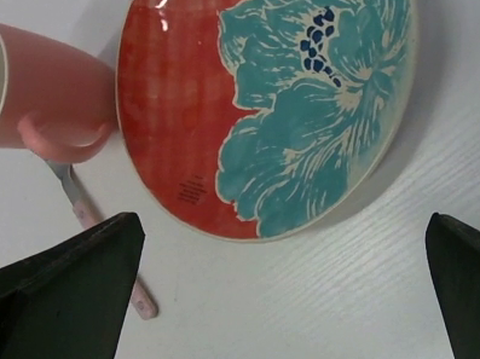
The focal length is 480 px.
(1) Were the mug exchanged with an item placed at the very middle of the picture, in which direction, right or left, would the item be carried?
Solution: Left.
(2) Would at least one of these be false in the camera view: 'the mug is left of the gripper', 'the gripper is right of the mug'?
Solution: No.
